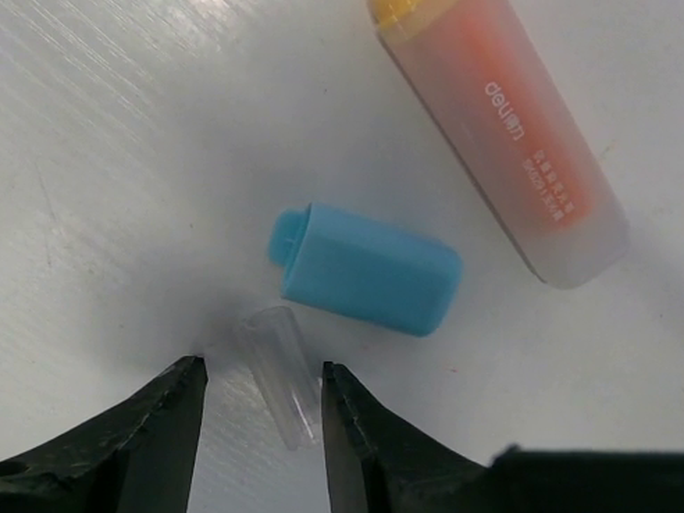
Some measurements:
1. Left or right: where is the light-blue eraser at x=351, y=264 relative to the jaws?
Right
